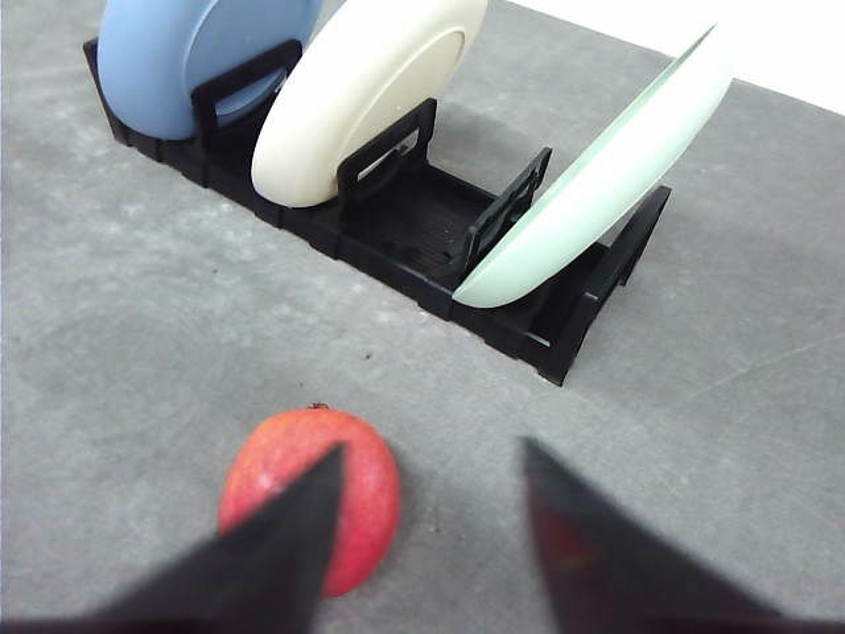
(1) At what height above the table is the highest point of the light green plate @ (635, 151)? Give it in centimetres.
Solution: ~18.7 centimetres.
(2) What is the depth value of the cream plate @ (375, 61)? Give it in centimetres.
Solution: ~29.4 centimetres.
